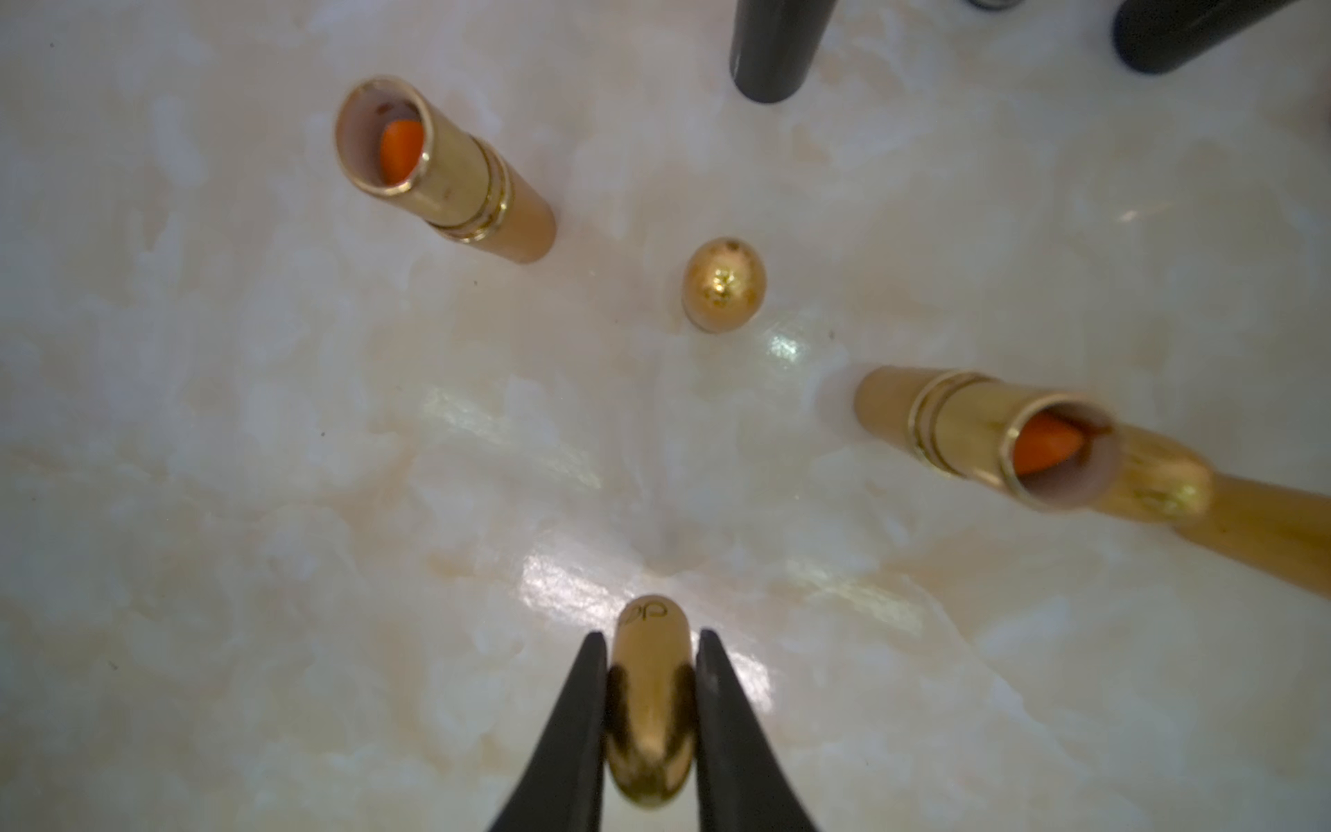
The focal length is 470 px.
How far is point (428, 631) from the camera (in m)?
0.141
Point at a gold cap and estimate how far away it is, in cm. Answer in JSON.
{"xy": [651, 720], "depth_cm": 7.6}
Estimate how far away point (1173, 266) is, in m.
0.114
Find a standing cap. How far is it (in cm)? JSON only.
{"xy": [723, 283], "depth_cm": 8.9}
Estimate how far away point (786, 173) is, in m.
0.120
